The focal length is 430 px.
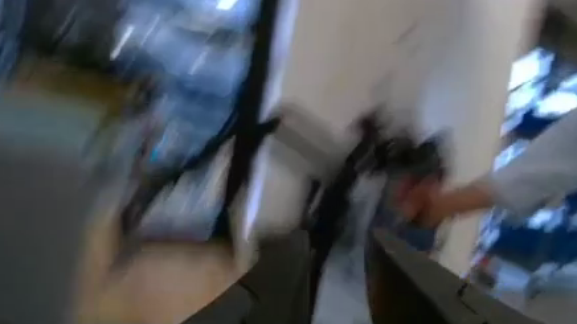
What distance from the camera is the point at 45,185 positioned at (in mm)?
277

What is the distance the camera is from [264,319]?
6.1 centimetres

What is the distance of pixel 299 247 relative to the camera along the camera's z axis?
0.092 metres

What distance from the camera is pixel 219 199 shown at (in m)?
0.883

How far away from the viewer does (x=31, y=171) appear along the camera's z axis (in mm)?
273

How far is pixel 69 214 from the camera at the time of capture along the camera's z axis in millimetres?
285

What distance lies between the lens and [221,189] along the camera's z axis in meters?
0.885

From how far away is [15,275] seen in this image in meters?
0.277
